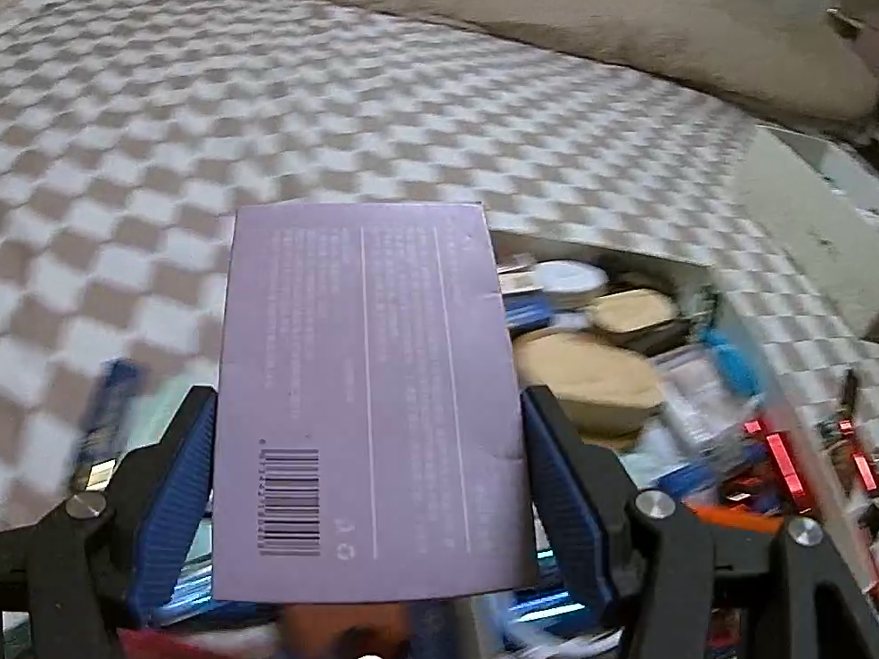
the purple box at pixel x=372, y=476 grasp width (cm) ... 6.3
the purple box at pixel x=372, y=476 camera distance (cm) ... 10.1
